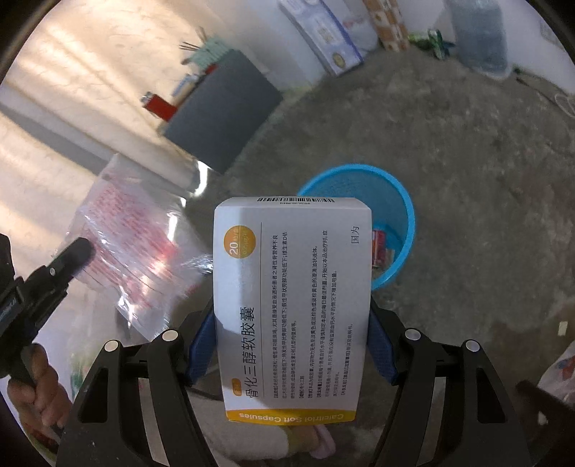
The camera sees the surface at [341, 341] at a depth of 3.6 inches.
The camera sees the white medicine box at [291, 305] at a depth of 3.5 inches.
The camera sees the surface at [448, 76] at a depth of 21.9 inches.
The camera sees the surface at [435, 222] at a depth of 18.3 inches.
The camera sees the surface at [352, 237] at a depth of 3.6 inches.
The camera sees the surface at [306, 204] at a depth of 3.6 inches.
